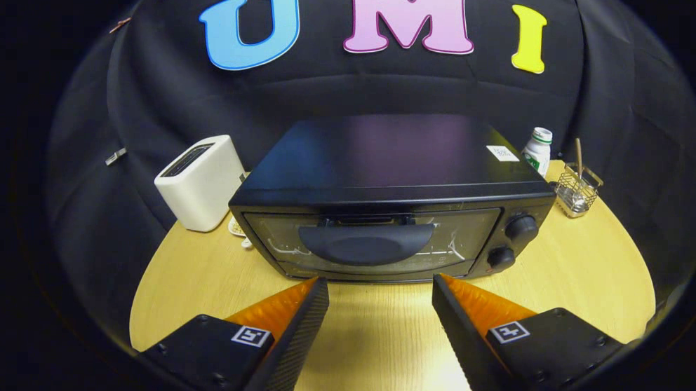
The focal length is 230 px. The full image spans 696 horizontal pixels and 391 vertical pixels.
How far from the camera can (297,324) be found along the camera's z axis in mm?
94

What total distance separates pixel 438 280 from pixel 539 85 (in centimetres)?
89.1

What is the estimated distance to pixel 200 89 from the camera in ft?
1.90

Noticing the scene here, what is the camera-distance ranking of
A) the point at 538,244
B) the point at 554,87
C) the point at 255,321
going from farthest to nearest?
the point at 554,87
the point at 538,244
the point at 255,321

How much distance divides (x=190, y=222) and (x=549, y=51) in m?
1.27

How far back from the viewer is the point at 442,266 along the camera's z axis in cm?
24.2

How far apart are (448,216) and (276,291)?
0.940 ft

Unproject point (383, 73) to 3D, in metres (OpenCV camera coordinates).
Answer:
(0.089, -0.400, 0.568)

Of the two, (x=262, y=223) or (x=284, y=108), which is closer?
(x=262, y=223)

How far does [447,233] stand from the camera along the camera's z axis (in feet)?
0.64

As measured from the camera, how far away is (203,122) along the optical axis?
0.67m

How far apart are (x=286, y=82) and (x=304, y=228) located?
1.944 feet

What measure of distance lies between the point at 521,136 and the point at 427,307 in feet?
2.60

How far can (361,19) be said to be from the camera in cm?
45.3

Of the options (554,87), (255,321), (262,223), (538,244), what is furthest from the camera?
(554,87)

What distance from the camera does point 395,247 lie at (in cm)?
17.8

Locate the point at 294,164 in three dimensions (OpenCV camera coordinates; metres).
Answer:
(-0.058, -0.038, 0.241)

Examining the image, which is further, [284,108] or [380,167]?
[284,108]

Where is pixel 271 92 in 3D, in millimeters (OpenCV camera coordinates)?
(-249, -354, 615)

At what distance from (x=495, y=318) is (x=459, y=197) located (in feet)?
0.37

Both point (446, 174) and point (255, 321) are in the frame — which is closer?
point (255, 321)

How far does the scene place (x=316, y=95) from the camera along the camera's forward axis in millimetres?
622

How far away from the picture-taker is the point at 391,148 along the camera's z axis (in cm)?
24.2
